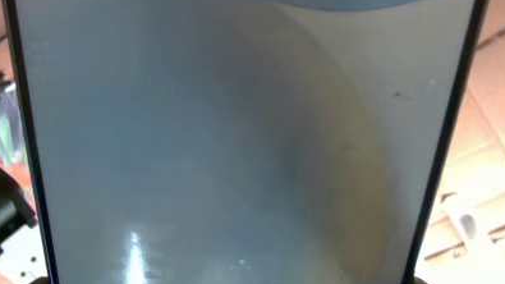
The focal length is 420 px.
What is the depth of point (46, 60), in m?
0.073
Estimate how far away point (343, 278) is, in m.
0.088
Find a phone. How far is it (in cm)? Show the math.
Pixel: (238, 152)
Edges: (30, 152), (445, 152)
Size in the image = 445 - 30 = 415 px
Physical size ≈ 7.8 cm
Distance = focal length × physical size / size in the image = 420 × 7.8 / 415 = 7.9 cm
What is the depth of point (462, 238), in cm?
92.4
